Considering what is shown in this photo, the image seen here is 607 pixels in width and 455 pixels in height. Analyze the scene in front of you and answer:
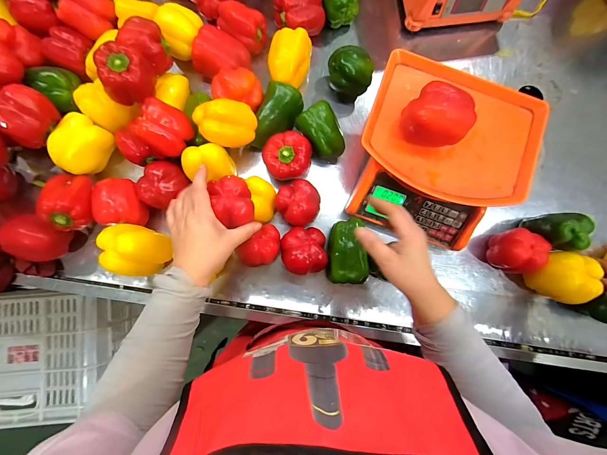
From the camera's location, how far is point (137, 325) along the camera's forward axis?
0.343m

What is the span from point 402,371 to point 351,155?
1.429 feet

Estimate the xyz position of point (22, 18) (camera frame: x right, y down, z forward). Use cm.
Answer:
(-51.2, -38.2, 50.1)

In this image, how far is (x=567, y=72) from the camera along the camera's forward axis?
1.977 feet

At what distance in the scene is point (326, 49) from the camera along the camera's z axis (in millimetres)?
593

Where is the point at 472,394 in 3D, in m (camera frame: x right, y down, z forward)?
(0.189, 0.188, 0.308)

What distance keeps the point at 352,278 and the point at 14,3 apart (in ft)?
2.539

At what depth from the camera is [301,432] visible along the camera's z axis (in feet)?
0.633

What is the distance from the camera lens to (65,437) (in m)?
0.263

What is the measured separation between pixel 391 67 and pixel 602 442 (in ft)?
2.582

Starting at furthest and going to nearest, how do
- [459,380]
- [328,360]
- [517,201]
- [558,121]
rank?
[558,121] > [517,201] > [459,380] > [328,360]

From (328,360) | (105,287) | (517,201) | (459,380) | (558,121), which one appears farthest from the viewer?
(558,121)

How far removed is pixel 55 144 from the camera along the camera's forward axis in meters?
0.459

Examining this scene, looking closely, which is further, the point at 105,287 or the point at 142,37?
the point at 105,287

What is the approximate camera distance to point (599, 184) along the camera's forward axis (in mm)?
560

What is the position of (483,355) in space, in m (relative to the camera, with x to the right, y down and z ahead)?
(0.216, 0.154, 0.330)

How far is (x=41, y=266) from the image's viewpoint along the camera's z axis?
0.501 metres

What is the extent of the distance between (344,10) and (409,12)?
0.148 metres

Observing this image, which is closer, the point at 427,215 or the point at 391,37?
the point at 427,215

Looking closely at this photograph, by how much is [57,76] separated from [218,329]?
1057mm

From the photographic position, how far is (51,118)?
459mm

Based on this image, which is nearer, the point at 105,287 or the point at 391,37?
the point at 105,287

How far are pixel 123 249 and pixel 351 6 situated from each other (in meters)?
0.618
